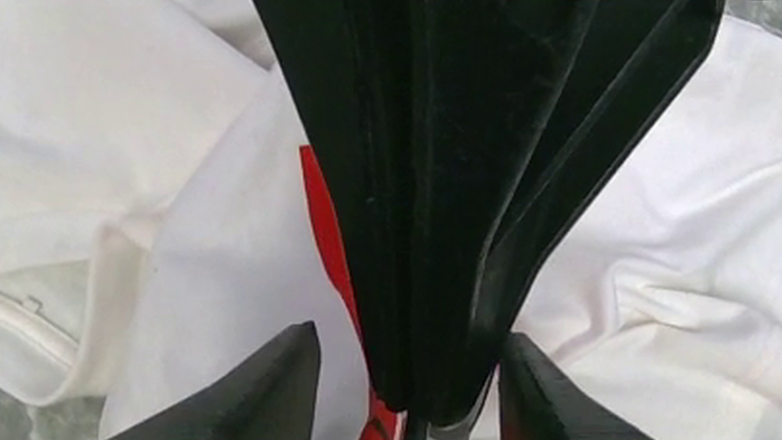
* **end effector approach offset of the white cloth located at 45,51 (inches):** 6.1
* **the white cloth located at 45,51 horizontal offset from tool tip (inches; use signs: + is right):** -5.6
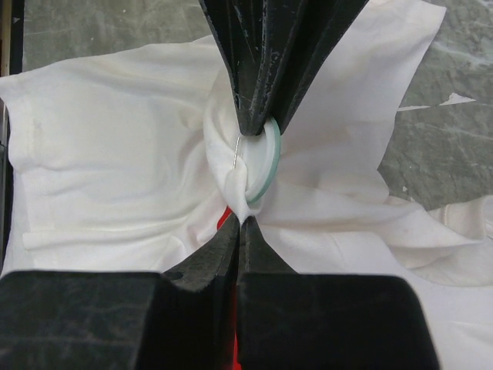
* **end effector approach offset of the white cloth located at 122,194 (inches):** 3.5
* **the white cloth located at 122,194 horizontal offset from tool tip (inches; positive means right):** -4.6
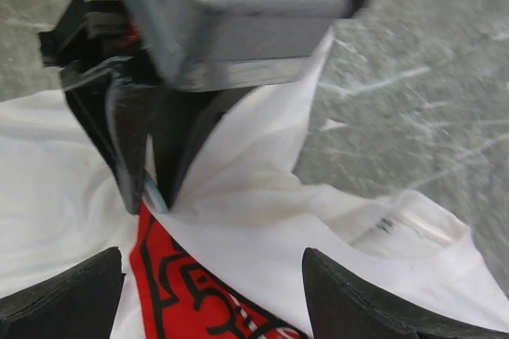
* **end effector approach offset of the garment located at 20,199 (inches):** 5.4
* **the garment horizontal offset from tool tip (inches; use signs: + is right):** -7.2
